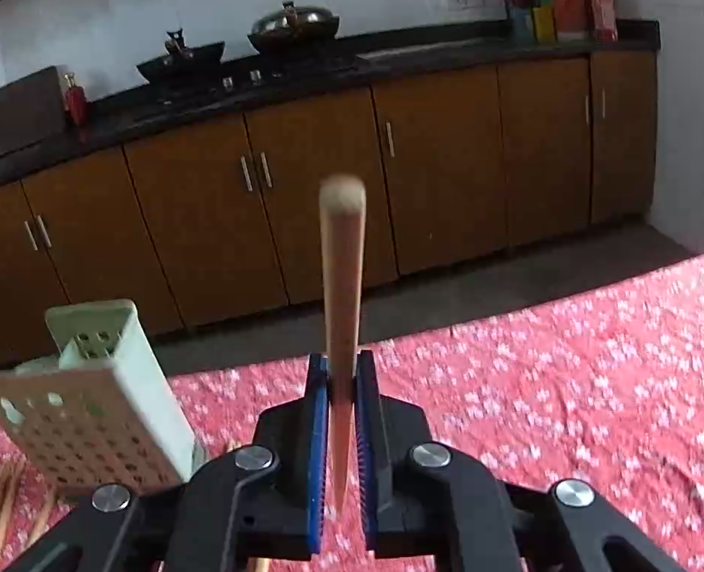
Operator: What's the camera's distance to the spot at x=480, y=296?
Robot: around 1.508 m
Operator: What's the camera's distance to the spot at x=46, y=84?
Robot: around 1.438 m
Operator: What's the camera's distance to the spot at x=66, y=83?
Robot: around 1.490 m
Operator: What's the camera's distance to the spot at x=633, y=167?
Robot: around 1.540 m
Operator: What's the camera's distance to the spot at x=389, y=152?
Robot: around 1.352 m
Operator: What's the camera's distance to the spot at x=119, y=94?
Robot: around 1.567 m
